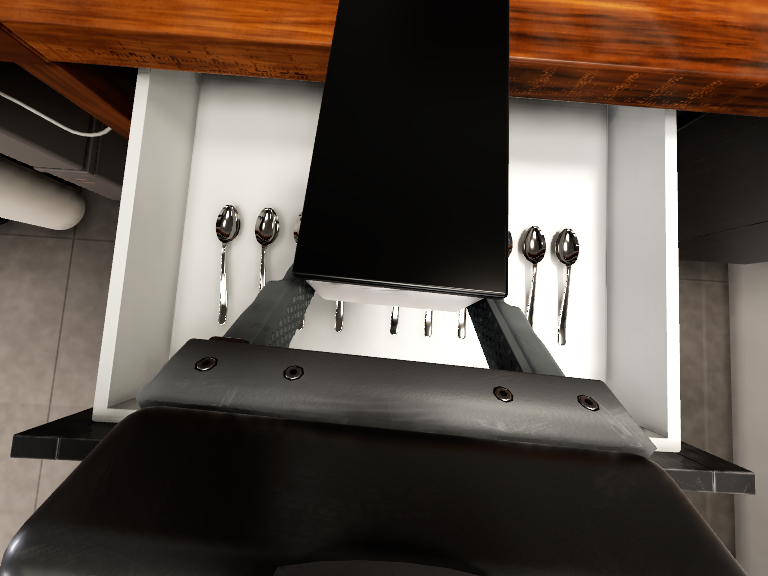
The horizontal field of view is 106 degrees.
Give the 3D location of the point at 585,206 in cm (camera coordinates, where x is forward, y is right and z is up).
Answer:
(36.3, 25.0, 10.1)

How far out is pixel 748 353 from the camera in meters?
1.07

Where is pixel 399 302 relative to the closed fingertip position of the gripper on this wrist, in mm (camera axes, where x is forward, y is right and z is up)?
(-8, 3, -11)

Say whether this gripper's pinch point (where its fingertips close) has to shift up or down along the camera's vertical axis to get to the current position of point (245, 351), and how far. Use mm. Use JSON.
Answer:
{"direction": "down", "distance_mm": 19}

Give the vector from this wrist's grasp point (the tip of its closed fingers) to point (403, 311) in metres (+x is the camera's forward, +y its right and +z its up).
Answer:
(0.184, 0.018, -0.031)

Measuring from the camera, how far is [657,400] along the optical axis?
284 mm

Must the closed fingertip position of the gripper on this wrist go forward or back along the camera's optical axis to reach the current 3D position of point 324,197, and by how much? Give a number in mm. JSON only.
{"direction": "back", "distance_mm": 42}

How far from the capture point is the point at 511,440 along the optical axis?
6.2cm

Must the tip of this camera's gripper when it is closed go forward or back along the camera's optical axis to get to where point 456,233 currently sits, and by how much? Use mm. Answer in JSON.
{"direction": "back", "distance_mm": 43}

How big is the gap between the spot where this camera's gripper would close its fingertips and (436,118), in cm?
8.2

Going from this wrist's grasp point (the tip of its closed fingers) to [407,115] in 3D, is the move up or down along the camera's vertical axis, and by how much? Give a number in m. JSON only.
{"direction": "up", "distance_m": 0.075}

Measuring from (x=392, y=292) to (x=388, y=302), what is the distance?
0.089ft

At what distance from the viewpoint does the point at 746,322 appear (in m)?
1.08

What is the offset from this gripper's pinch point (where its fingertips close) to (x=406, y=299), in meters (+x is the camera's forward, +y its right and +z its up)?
(-0.018, 0.006, -0.009)

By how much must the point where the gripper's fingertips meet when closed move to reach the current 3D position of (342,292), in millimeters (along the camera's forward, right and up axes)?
(-20, -25, -5)

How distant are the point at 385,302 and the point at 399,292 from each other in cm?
3.0

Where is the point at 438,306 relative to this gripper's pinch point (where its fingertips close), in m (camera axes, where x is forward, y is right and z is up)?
(-0.007, 0.024, -0.013)

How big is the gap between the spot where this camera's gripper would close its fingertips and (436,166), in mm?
64

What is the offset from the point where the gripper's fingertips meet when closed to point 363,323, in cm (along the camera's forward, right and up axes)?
(18.1, -2.9, -4.5)

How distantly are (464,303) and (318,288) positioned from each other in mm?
71
